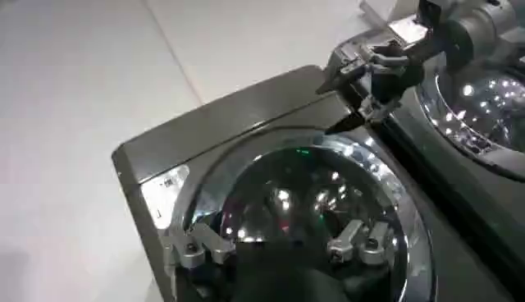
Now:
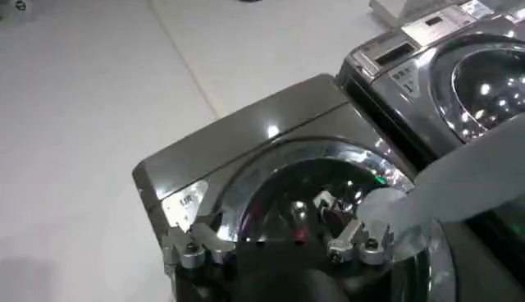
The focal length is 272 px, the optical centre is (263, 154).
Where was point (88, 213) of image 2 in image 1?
[65, 202]
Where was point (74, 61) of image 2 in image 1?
[57, 46]
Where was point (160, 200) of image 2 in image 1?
[139, 184]
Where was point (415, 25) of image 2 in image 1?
[402, 22]
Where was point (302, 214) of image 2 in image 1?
[285, 204]
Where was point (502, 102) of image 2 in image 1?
[483, 104]
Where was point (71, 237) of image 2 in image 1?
[46, 226]
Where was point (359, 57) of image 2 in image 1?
[347, 50]
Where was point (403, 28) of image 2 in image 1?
[390, 25]
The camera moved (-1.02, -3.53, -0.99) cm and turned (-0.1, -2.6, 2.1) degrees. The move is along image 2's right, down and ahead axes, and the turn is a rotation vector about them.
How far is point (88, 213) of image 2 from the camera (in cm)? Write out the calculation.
Match in image 1: (65, 202)
Lens distortion: small
Corrected for the turn = (65, 202) rotated by (0.1, 2.6, -2.1) degrees = (85, 207)
Parallax in y = 207 - 213 = -6 px, too small to triangulate
Estimated depth ≈ 147.5 cm
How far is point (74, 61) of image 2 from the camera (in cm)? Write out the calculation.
Match in image 1: (57, 46)
Lens distortion: small
Corrected for the turn = (57, 46) rotated by (0.1, 2.6, -2.1) degrees = (72, 56)
Parallax in y = 56 - 61 = -5 px, too small to triangulate
Estimated depth ≈ 196.9 cm
